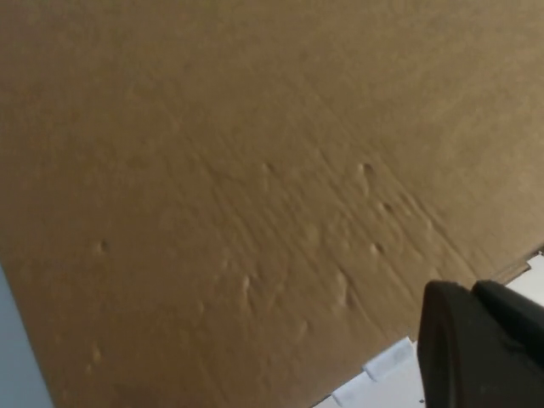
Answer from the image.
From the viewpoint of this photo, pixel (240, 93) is 16.8 centimetres away.
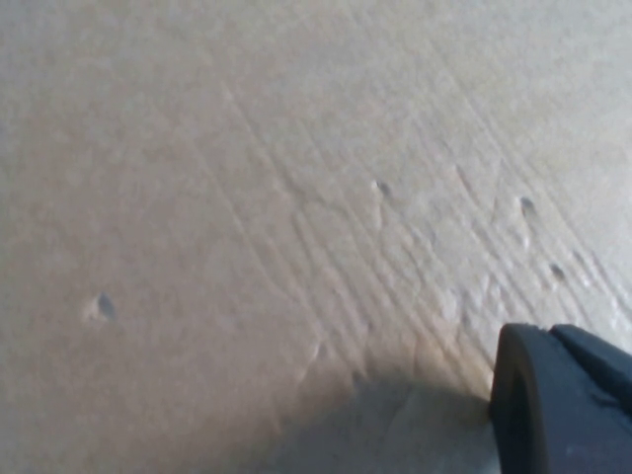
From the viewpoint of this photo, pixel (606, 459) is 6.9 centimetres away.
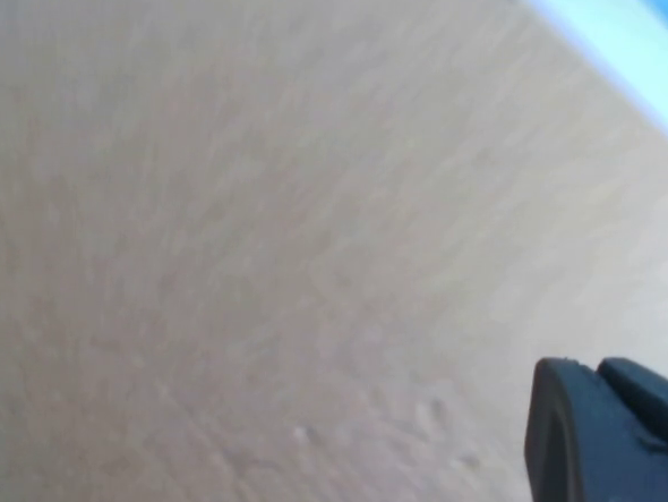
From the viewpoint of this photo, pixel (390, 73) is 24.2 centimetres away.
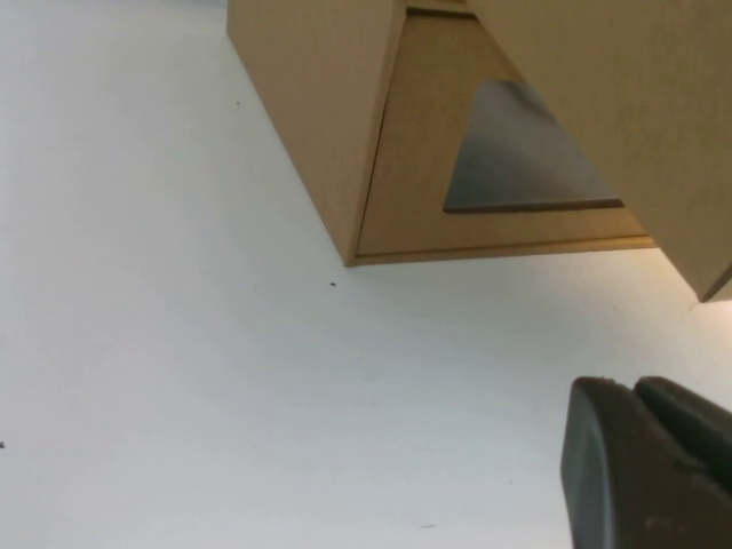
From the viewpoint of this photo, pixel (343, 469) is 25.3 centimetres away.
